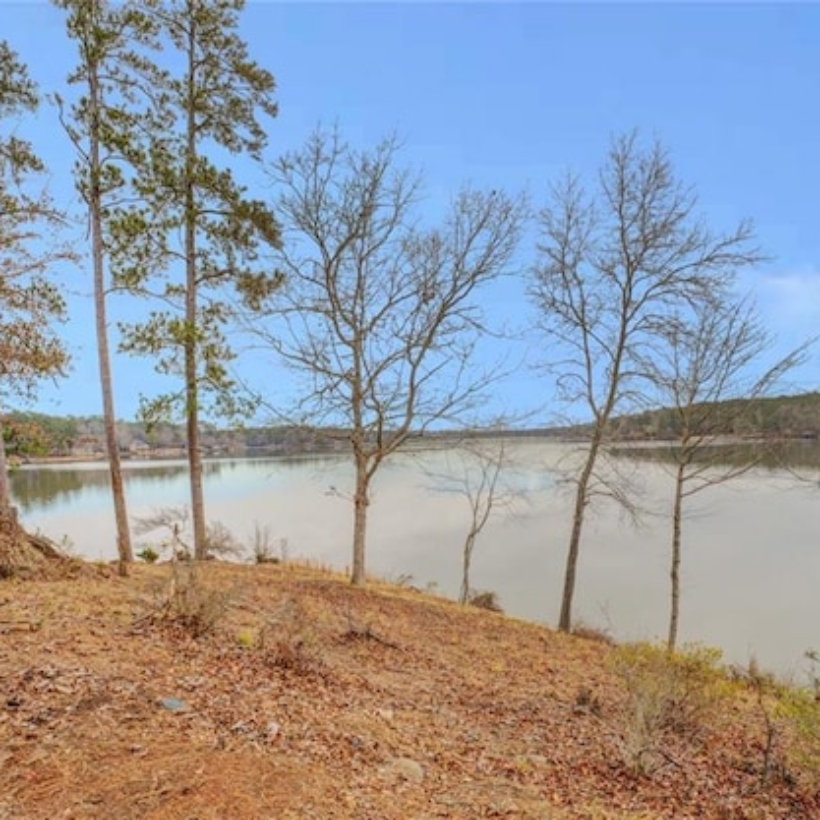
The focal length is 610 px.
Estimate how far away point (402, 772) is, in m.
3.764
